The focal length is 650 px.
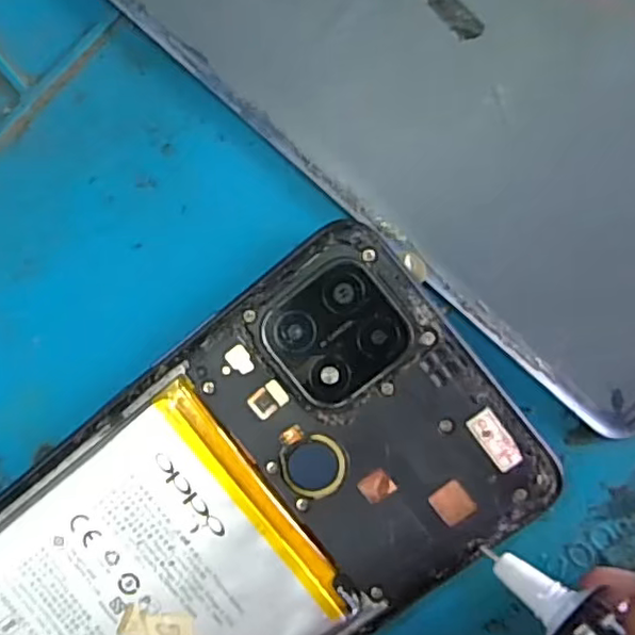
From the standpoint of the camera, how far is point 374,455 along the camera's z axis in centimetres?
13.6

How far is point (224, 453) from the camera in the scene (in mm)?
136

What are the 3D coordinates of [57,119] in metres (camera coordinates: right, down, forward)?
(-0.057, -0.043, 0.142)

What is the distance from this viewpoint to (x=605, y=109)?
0.448 ft

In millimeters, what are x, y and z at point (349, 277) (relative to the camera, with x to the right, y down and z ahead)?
(6, -8, 134)

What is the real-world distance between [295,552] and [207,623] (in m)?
0.03

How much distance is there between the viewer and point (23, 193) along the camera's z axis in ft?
0.47

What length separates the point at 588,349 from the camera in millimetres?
142

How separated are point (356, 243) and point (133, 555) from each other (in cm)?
8.2

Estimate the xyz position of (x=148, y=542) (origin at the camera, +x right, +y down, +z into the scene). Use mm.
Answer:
(-37, 49, 136)

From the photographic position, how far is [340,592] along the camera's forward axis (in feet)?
0.45

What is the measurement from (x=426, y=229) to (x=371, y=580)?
0.245ft

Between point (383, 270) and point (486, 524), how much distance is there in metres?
0.06

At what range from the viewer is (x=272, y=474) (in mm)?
137

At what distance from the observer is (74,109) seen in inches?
5.58

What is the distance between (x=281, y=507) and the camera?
0.448 feet

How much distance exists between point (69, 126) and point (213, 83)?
0.03m
